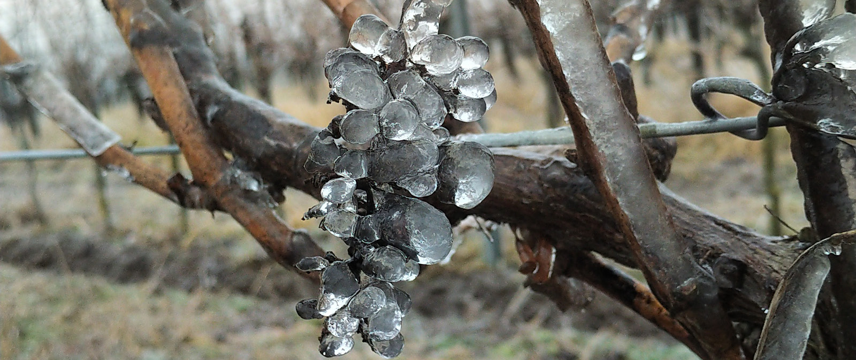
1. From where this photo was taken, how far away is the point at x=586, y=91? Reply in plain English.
Somewhere near 7.7 in.
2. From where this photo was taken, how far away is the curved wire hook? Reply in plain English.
Somewhere near 8.6 in.
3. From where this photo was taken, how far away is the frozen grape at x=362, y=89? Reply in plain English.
Somewhere near 7.1 in.
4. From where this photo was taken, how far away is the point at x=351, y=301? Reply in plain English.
Somewhere near 7.6 in.
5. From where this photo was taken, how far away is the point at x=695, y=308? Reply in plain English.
Somewhere near 8.9 in.
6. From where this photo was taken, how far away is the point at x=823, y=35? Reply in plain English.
Somewhere near 7.5 in.
